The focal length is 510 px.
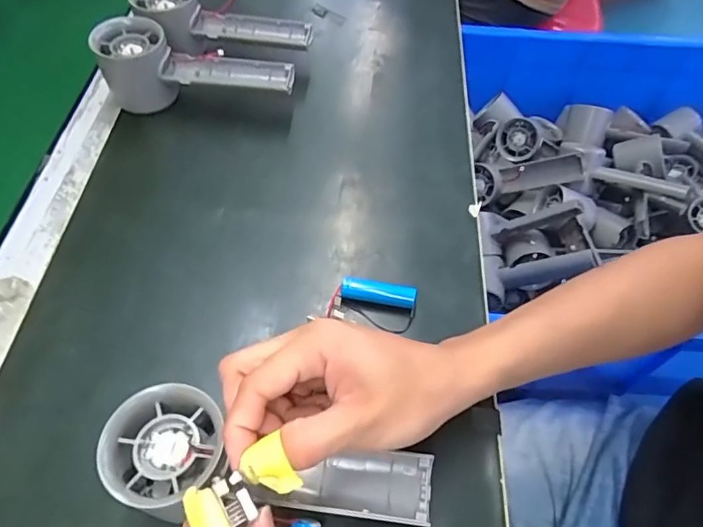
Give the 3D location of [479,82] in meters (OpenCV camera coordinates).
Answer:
(0.194, -0.272, 0.766)

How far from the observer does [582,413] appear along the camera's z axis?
505 mm

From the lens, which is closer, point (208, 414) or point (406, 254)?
point (208, 414)

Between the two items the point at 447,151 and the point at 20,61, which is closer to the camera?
the point at 447,151

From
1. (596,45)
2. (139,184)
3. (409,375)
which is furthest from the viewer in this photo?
(596,45)

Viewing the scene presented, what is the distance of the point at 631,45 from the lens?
701 millimetres

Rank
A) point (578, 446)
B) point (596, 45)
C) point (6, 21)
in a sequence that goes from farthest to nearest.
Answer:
point (596, 45), point (6, 21), point (578, 446)

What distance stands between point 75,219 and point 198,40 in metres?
0.201

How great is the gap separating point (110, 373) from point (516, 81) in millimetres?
676

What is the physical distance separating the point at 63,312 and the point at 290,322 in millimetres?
148

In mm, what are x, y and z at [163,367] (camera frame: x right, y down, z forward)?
(-119, 66, 325)

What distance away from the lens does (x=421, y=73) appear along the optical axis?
0.489m

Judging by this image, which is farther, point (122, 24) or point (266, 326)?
point (122, 24)

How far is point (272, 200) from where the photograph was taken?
1.300 feet

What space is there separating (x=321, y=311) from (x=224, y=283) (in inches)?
2.78

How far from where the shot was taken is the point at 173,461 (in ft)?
0.814

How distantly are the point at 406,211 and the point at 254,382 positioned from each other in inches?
8.05

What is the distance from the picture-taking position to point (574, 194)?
1.985ft

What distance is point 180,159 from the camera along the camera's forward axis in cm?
42.6

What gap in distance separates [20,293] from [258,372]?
21.0 centimetres

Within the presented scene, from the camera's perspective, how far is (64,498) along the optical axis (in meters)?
0.275

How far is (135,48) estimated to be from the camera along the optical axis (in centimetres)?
42.0

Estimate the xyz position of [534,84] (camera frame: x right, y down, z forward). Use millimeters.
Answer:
(272, -265, 754)
